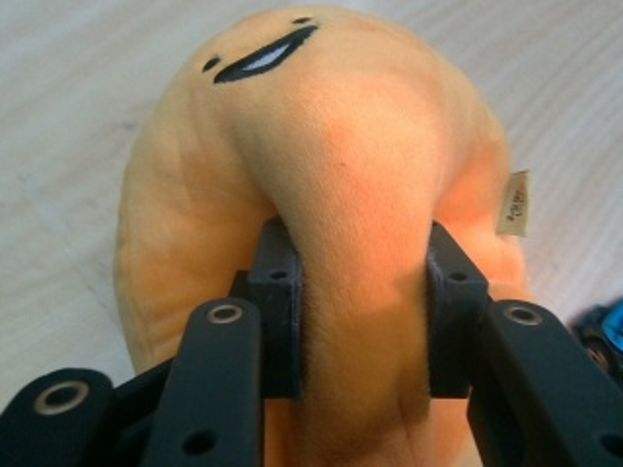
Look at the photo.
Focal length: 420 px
What's the camera depth reading for the spot at pixel [279, 201]?
1. 4 inches
2. 5 inches
3. 8 inches
1.
what depth is the spot at pixel [26, 104] at
1. 5 inches
2. 10 inches
3. 21 inches
4. 2 inches
2.
What is the distance between the camera and the spot at pixel [598, 323]?
1. 6 inches
2. 3 inches
1.
Find the distance between the spot at pixel [47, 314] and the camera.
1. 8 inches
2. 5 inches
1.
Estimate the camera's range to the spot at pixel [242, 160].
1. 4 inches
2. 12 inches
3. 2 inches
4. 7 inches
1.
what is distance between the spot at pixel [254, 92] and the spot at pixel [600, 96]
1. 6 inches
2. 9 inches
3. 4 inches
2.
Tell me which of the spot at pixel [254, 92] and the spot at pixel [600, 96] is more distant from the lens.
1. the spot at pixel [254, 92]
2. the spot at pixel [600, 96]
2.
